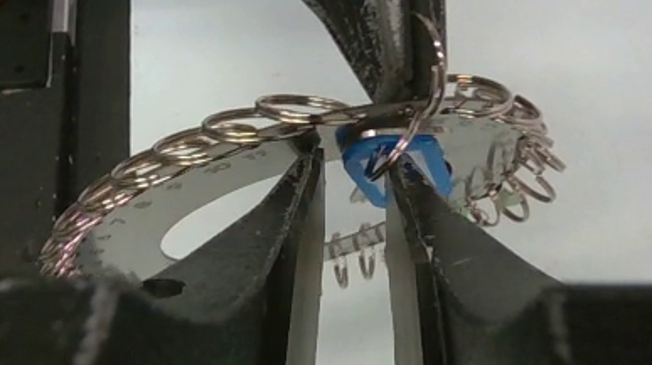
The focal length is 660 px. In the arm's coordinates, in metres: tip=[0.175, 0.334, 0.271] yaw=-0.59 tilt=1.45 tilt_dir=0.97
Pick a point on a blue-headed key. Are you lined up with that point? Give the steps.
Blue-headed key: at (379, 162)
Going straight down, the gripper lands at: (354, 165)
Gap right in the picture: about 0.004 m
Gap up in the picture: about -0.003 m
Picture right, in the arm's axes = (cos(yaw), sin(yaw)) = (cos(-0.59), sin(-0.59)) = (0.831, -0.556)
Picture up, in the arm's axes = (-sin(yaw), cos(yaw)) = (0.556, 0.831)
Move = gap right * picture right + gap up * picture up = 0.004 * (0.831, -0.556) + (-0.003) * (0.556, 0.831) = (0.002, -0.005) m
New position = tip + move = (0.175, 0.334) + (0.002, -0.005) = (0.177, 0.329) m
Length of the move = sqrt(0.002^2 + (-0.005)^2) = 0.005 m
Lined up (within 0.02 m)? 0.005 < 0.02, so yes
